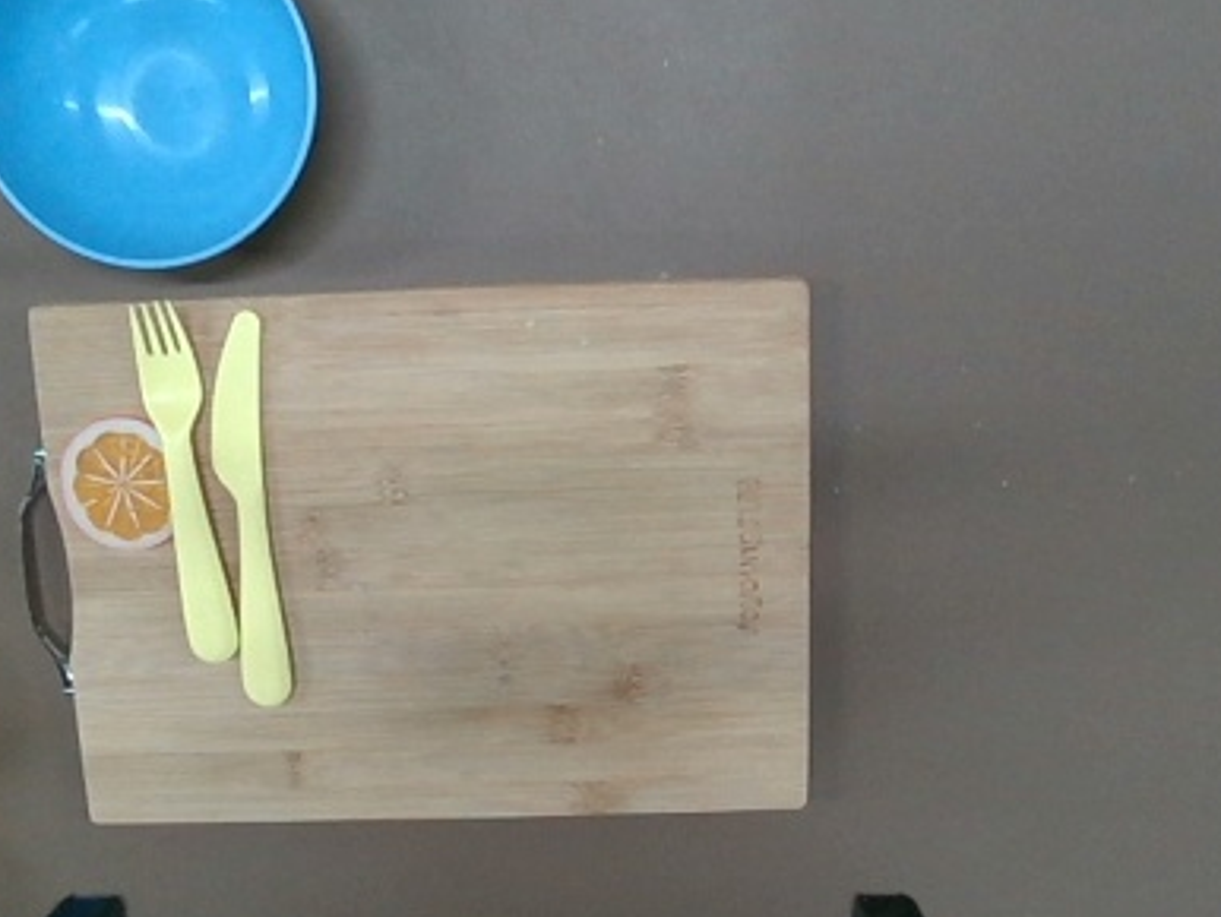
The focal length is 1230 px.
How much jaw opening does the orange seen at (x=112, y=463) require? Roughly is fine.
I'd say 5cm.
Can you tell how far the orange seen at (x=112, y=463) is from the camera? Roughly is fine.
52cm.
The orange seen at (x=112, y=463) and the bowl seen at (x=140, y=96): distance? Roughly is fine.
Roughly 15cm.
